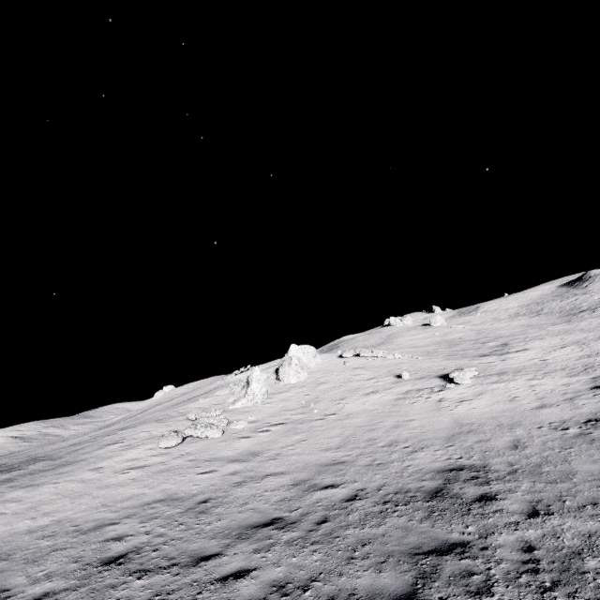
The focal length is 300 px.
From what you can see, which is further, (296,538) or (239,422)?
(239,422)

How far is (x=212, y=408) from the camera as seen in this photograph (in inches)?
826

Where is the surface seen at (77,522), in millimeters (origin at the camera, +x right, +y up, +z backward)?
(-6645, -6645, -8953)

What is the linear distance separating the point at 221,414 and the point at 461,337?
36771mm

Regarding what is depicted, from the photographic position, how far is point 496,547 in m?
5.44

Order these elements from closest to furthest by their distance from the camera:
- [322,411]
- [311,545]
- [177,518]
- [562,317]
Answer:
[311,545], [177,518], [322,411], [562,317]

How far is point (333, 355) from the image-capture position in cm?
3178

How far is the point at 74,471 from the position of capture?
540 inches

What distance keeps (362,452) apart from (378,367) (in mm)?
13996

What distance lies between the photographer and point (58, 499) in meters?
10.8

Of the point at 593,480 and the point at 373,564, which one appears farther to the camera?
the point at 593,480

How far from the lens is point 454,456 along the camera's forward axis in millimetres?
10016

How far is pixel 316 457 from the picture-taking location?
11.9m

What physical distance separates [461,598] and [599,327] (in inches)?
1619

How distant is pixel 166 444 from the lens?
47.5 ft

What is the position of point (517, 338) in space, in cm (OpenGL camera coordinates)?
(2534, -454, -3503)

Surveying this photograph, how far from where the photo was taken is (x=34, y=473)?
1455 centimetres

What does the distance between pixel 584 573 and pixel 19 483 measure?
19.3 m

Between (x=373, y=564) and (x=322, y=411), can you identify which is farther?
(x=322, y=411)

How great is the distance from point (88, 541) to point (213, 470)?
182 inches

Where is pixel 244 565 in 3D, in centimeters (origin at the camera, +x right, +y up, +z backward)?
(-111, -529, -597)

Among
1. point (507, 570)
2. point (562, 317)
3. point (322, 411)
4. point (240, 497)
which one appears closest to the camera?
point (507, 570)

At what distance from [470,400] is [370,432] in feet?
19.9
